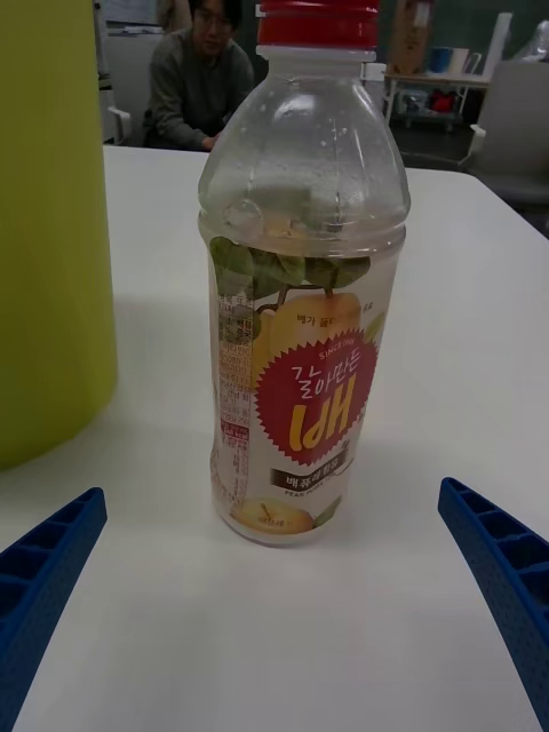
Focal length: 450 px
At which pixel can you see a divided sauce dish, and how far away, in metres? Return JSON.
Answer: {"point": null, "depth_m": null}
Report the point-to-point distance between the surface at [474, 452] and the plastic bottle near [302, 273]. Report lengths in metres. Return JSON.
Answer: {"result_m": 0.183}
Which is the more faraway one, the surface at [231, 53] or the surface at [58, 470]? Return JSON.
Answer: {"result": "surface at [231, 53]"}
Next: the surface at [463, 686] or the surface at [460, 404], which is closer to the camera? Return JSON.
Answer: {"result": "surface at [463, 686]"}
